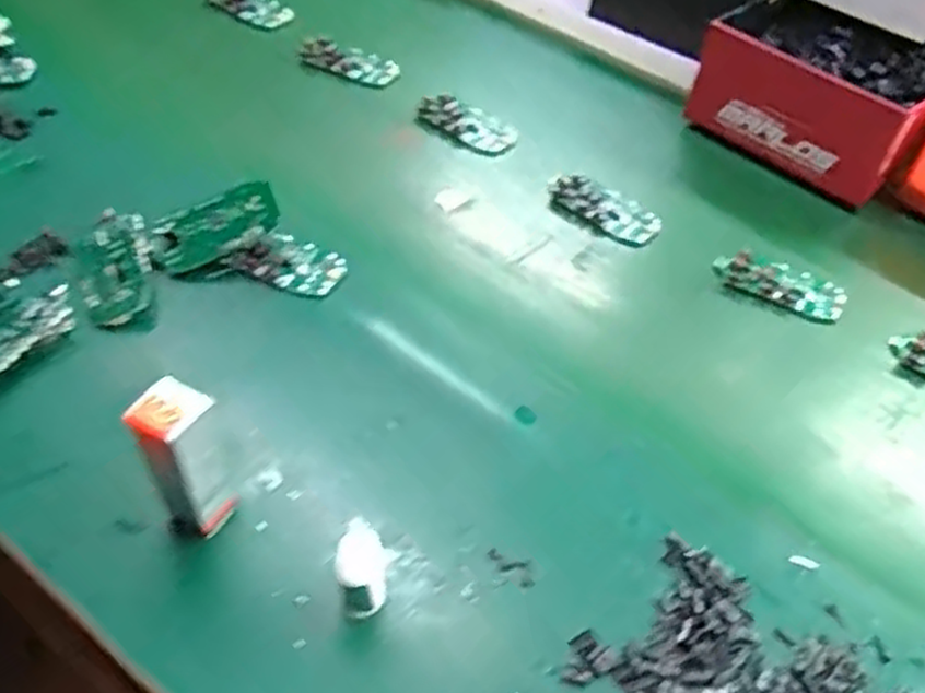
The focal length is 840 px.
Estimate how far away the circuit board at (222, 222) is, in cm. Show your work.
Edges: (153, 255), (277, 203)
Physical span ≈ 9.4 cm
Span in the image = √((277 − 153)² + (255 − 203)²) = 134 px
Distance = focal length × physical span / span in the image = 840 × 9.4 / 134 = 58.9 cm
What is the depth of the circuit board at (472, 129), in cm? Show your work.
Edges: (420, 100), (512, 148)
Physical span ≈ 9.3 cm
Span in the image = √((512 − 420)² + (148 − 100)²) = 104 px
Distance = focal length × physical span / span in the image = 840 × 9.3 / 104 = 75.1 cm
